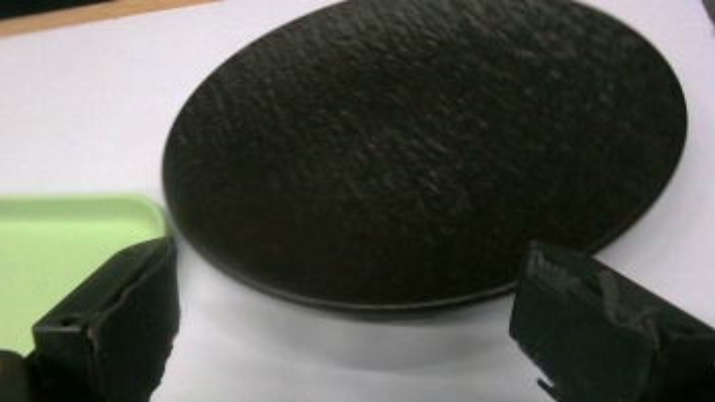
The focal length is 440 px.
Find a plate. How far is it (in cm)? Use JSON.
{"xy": [424, 147], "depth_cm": 19.1}
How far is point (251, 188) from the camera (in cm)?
19.4
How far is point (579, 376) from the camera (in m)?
0.075
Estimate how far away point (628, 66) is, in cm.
17.4
